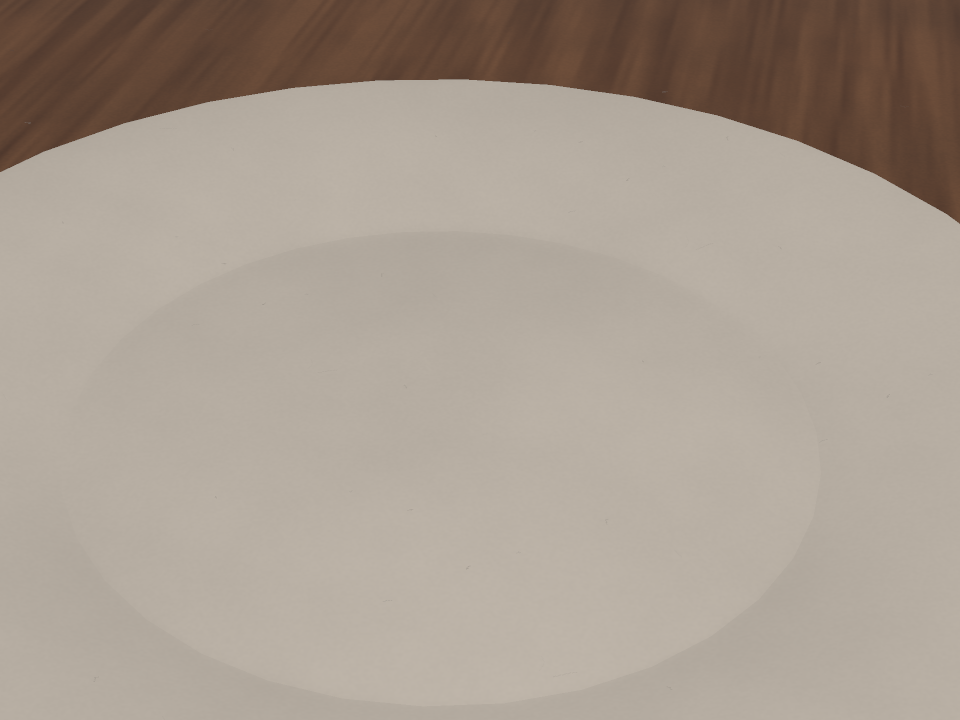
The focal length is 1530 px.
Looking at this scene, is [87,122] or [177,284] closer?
[177,284]

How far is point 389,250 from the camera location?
32.0 cm

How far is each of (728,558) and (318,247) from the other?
11.9 centimetres

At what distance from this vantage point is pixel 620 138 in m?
0.342

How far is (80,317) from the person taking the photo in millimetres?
292

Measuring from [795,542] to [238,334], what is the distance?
11.3cm

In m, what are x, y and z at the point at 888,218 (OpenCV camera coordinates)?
(0.084, -0.029, 0.312)

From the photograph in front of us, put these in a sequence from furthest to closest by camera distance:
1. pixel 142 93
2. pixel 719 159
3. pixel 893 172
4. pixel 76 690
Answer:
pixel 142 93, pixel 893 172, pixel 719 159, pixel 76 690

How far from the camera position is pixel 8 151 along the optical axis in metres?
0.361

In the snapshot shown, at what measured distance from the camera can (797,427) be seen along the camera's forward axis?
0.273 meters

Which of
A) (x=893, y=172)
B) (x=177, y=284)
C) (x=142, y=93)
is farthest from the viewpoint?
(x=142, y=93)

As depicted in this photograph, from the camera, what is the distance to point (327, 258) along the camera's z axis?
0.317 metres

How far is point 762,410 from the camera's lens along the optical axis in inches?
10.89

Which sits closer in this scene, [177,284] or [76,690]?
[76,690]

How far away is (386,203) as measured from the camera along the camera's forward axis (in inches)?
13.00

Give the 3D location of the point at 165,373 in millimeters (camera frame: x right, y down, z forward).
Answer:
(-58, 2, 283)

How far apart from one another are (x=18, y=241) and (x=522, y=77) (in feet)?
0.490

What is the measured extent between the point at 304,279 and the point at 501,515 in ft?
0.267

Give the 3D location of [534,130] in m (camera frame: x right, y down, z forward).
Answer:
(0.012, -0.052, 0.346)

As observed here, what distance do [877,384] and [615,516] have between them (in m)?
0.059

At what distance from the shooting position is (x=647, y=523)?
25.1cm

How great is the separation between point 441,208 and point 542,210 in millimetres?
22

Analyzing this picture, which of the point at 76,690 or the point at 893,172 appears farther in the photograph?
the point at 893,172
